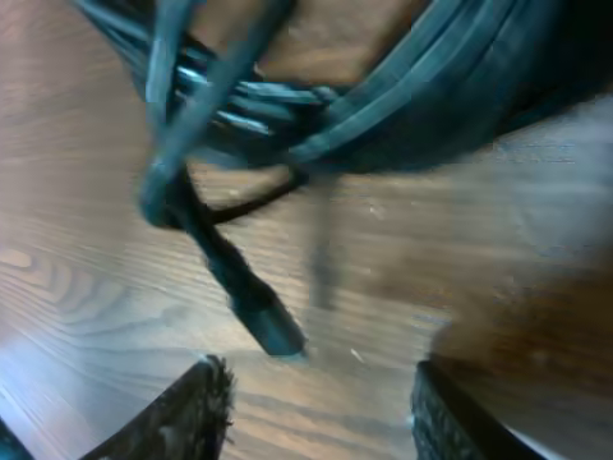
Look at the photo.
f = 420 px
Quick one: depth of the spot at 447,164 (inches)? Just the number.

3.3

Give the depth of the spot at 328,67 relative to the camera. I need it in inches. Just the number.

3.8

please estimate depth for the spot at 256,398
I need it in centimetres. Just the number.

15.2

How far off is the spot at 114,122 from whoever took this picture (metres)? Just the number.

0.170

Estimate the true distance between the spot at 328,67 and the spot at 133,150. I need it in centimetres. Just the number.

10.1

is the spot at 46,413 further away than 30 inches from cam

No

